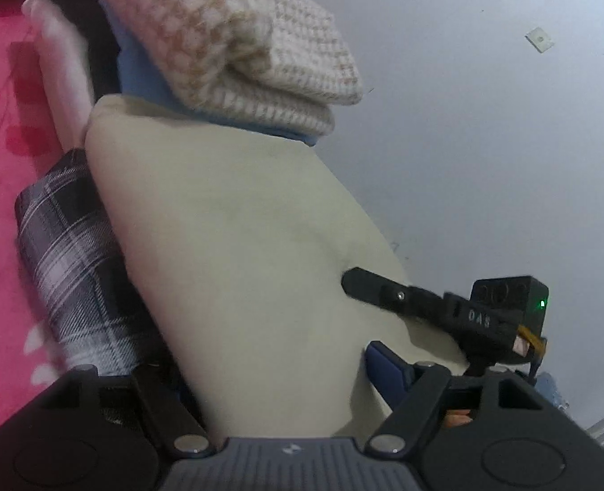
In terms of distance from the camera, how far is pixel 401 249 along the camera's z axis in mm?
902

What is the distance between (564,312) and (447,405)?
3.254ft

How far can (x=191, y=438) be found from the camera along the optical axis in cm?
5.9

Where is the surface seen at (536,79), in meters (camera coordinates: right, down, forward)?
(0.665, -0.483, 0.682)

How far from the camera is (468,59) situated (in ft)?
2.45

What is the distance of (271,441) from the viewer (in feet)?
0.20

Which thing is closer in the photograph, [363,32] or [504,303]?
[504,303]

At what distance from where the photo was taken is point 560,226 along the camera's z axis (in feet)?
2.36

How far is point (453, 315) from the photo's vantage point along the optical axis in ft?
0.62

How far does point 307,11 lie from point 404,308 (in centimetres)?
22.5

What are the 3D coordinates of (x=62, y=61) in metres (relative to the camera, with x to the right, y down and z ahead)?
(-0.144, -0.117, 0.142)

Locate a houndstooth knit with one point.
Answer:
(233, 43)

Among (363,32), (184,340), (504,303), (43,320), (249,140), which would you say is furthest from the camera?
(363,32)

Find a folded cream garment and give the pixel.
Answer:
(242, 240)

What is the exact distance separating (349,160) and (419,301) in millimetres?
778

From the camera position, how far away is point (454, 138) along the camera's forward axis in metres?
0.80

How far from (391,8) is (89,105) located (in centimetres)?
98.8

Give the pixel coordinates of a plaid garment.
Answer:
[73,267]

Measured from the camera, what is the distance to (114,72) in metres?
0.16

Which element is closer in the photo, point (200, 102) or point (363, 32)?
point (200, 102)
